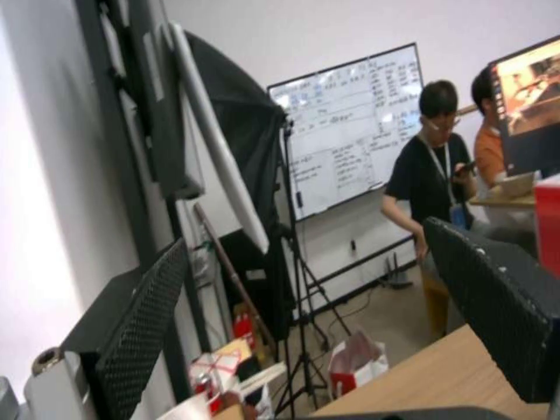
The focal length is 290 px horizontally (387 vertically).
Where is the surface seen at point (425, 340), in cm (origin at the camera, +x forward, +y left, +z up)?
(199.1, -103.4, -67.2)

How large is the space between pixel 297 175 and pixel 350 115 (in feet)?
2.101

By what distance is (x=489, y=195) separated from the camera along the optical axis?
1.459 metres

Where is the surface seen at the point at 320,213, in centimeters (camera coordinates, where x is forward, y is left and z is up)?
(249.3, -36.4, -0.5)

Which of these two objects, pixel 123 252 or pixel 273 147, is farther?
pixel 273 147

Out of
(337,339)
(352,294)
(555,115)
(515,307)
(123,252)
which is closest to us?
(515,307)

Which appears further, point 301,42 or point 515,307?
point 301,42

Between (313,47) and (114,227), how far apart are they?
2.313m

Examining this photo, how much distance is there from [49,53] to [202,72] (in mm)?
440

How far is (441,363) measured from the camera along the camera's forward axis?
1.881 ft

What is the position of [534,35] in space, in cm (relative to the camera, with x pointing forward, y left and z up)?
(286.0, -259.5, 135.8)

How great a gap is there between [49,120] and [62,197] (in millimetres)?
108

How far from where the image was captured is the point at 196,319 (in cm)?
112.6

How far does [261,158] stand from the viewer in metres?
1.129

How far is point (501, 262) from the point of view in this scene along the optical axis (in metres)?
0.082

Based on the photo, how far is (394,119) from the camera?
8.563 feet

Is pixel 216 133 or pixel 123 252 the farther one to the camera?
pixel 216 133

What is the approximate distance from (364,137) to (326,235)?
0.766 m

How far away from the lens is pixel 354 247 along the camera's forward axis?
9.309 ft

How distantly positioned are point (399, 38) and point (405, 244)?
152.0 cm

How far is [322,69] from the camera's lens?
255.3cm

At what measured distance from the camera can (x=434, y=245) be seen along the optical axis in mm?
112

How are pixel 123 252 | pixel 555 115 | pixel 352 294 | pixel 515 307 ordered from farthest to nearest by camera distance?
pixel 352 294 > pixel 555 115 > pixel 123 252 > pixel 515 307
